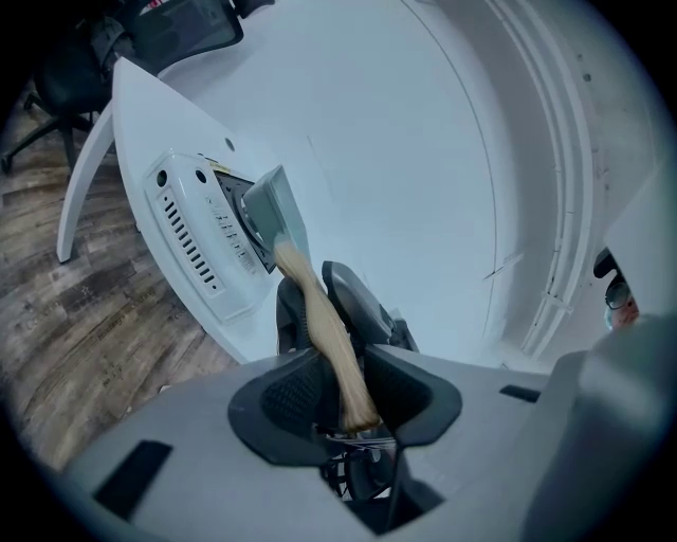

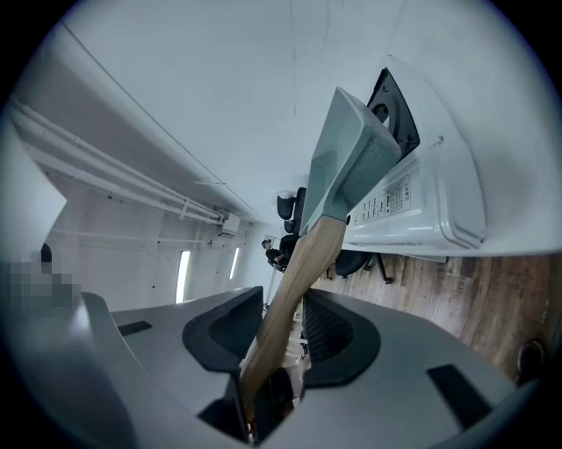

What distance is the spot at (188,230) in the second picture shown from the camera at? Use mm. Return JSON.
{"estimate_mm": 3099}
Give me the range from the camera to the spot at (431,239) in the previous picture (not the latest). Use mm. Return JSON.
{"estimate_mm": 892}
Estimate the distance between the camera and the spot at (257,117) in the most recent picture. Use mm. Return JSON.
{"estimate_mm": 648}
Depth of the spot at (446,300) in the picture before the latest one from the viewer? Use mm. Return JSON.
{"estimate_mm": 1092}
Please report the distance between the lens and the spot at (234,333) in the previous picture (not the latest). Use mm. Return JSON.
{"estimate_mm": 238}
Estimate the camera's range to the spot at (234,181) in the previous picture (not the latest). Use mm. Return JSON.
{"estimate_mm": 285}
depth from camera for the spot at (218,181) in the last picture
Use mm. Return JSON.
{"estimate_mm": 1898}
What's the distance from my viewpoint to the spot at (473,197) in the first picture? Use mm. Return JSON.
{"estimate_mm": 829}
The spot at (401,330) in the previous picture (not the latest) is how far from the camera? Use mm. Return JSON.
{"estimate_mm": 166}
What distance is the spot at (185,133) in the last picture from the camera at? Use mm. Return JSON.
{"estimate_mm": 854}
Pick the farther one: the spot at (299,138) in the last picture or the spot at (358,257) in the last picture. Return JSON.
{"estimate": "spot at (358,257) in the last picture"}
